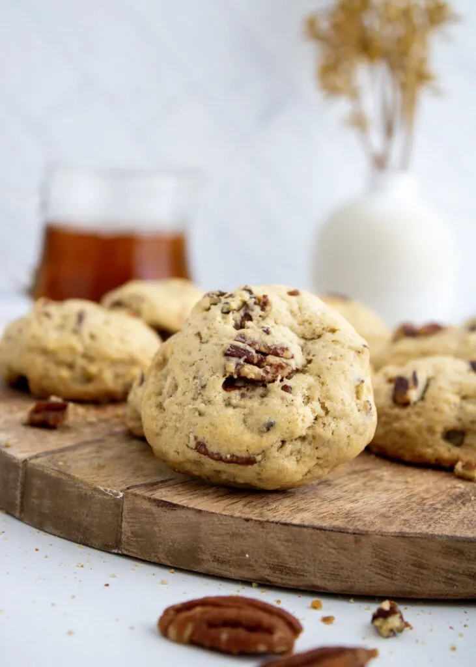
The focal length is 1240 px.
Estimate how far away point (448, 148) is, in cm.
80.8
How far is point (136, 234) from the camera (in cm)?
58.7
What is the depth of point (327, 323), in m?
0.40
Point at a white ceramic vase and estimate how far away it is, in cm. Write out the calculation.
Pixel: (389, 253)
Endpoints: (338, 210), (453, 308)
Size in pixels = sqrt((453 - 338)**2 + (308 - 210)**2) = 151 px
Real size ~ 8.3 cm
Depth = focal length * real size / size in pixels = 1240 * 8.3 / 151 = 68.2 cm
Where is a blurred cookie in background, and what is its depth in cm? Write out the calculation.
Pixel: (157, 302)
Endpoints: (102, 298), (194, 305)
Size in pixels = sqrt((194 - 102)**2 + (305 - 298)**2) = 92 px
Real size ~ 3.8 cm
Depth = focal length * real size / size in pixels = 1240 * 3.8 / 92 = 51.2 cm
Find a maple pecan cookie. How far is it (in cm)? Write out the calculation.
Pixel: (260, 389)
Endpoints: (142, 408), (368, 373)
Size in pixels = sqrt((368 - 142)**2 + (408 - 373)**2) = 229 px
Real size ~ 7.1 cm
Depth = focal length * real size / size in pixels = 1240 * 7.1 / 229 = 38.4 cm
